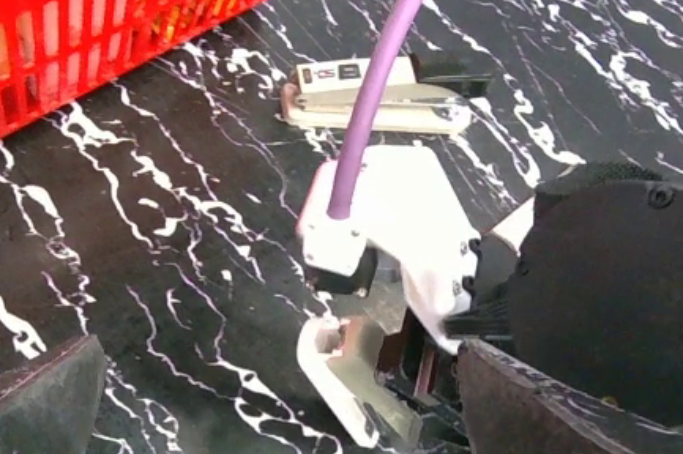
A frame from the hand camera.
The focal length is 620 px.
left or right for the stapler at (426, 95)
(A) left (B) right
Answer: B
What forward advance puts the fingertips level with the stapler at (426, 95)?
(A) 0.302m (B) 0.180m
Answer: A
